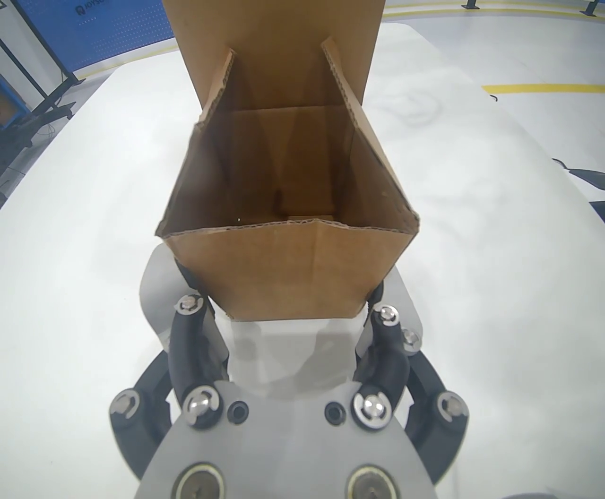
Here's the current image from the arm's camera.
Q1. Roughly how far is the spot at pixel <452, 37> from the spot at pixel <500, 284> in the actual scene?
A1. About 2702 mm

Q2. Looking at this photo, is the spot at pixel <500, 284> or the spot at pixel <525, 196> farther from where the picture was taken?
A2. The spot at pixel <525, 196>

Q3. How far into the scene is the spot at pixel <141, 47>, counting from the camera?
A3. About 2282 mm

